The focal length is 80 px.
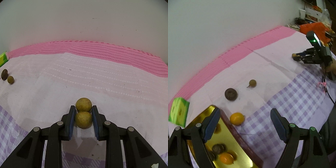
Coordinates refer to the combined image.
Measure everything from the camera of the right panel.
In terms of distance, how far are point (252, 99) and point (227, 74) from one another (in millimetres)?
165

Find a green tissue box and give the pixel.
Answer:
[178, 115]

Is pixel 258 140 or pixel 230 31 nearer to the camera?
pixel 258 140

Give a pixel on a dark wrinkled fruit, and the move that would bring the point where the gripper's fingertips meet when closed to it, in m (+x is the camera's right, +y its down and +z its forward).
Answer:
[231,94], offset (-0.056, -0.008, 0.121)

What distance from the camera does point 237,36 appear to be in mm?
441

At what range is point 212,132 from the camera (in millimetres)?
69

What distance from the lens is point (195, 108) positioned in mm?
268

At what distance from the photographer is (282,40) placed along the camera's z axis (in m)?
0.435

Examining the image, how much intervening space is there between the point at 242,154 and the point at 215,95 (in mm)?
232

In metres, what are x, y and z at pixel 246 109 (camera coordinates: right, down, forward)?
(-0.016, 0.078, 0.233)

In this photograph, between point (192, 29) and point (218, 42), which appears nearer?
point (192, 29)

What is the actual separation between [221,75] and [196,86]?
0.526 ft

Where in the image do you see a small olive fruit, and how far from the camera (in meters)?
(252,83), 0.265 meters

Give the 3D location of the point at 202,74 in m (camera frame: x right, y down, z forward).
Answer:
(-0.278, -0.056, 0.387)

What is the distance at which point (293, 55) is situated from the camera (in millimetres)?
306

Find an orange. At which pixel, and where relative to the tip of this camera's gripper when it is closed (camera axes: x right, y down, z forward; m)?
(237, 118), offset (-0.026, 0.052, 0.067)

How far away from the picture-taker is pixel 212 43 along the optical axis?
1.206 feet

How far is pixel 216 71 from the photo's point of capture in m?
0.372

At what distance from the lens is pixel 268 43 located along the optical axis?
0.431m

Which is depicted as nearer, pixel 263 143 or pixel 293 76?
pixel 263 143

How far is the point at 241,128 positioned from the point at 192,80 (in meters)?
0.416
